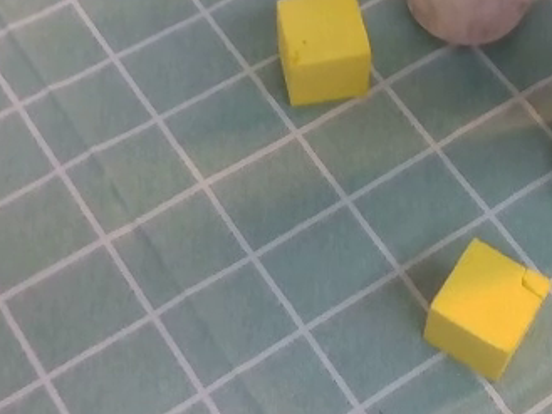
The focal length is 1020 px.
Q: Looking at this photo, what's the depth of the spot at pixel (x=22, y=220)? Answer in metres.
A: 0.443 metres.
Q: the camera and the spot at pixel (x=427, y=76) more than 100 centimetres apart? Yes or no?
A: No.
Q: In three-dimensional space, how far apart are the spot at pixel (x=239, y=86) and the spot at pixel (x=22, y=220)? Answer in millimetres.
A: 110 millimetres.
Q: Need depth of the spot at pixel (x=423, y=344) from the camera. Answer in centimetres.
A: 40.9 centimetres.
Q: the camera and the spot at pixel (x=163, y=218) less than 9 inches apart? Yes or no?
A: No.
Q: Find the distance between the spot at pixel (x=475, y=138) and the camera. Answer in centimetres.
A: 44.9 centimetres.
